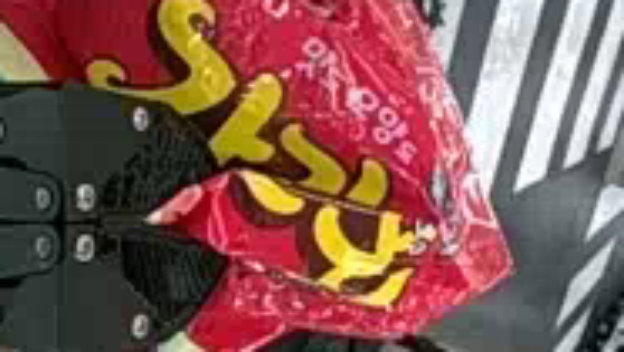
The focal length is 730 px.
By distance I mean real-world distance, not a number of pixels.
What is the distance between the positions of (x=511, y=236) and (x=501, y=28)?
1.64m

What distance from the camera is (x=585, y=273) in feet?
23.39

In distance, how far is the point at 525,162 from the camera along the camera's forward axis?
3.94m

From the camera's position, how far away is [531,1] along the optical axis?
316.5 cm

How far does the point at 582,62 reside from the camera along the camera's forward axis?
13.807 ft

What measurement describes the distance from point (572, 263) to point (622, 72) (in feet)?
6.40

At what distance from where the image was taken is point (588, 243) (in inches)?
260.80

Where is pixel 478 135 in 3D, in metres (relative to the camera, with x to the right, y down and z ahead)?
(0.746, -0.183, 3.201)

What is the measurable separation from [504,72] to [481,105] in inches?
8.79

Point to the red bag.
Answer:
(263,75)

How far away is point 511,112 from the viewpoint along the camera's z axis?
3.46m

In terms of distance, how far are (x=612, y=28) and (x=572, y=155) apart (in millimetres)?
901

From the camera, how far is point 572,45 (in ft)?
12.82

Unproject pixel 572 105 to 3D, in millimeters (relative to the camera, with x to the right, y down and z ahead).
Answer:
(1618, -448, 4362)

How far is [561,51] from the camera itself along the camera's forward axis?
3800mm
